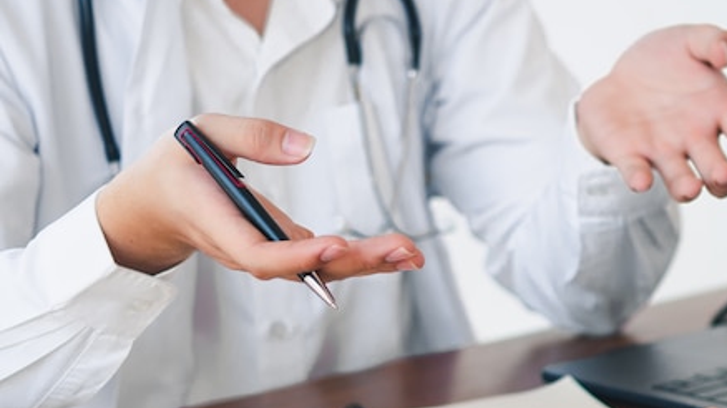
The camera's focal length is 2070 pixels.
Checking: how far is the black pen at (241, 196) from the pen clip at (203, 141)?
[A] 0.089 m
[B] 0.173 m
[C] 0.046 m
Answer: C
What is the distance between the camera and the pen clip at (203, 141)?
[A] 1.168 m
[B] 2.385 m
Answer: A
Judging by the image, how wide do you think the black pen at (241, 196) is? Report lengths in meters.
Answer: 0.010 m.
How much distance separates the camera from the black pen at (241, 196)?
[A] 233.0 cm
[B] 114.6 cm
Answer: B
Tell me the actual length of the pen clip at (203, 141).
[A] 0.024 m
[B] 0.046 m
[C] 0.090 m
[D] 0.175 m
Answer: B
